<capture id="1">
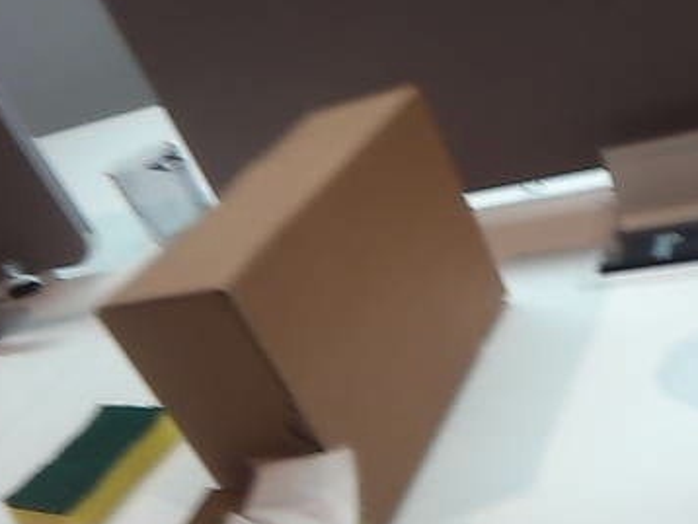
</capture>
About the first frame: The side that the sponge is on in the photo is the left.
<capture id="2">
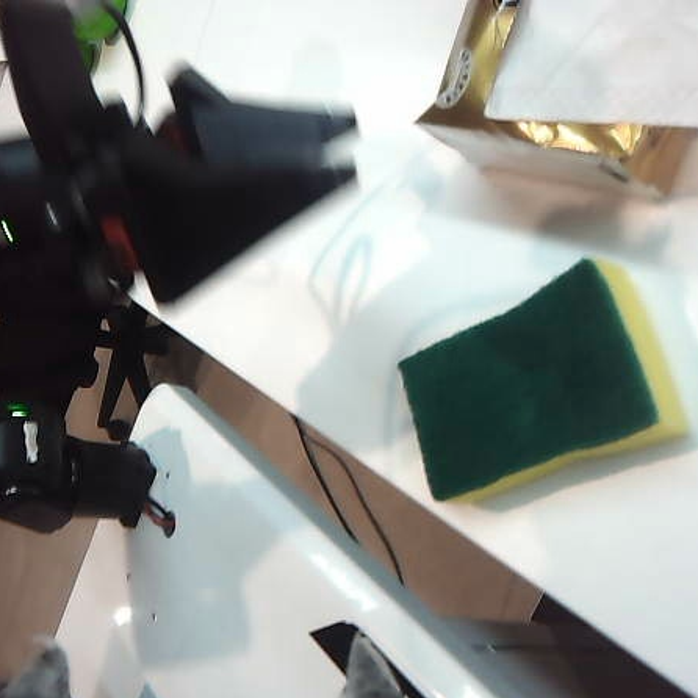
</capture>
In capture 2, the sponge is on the right.
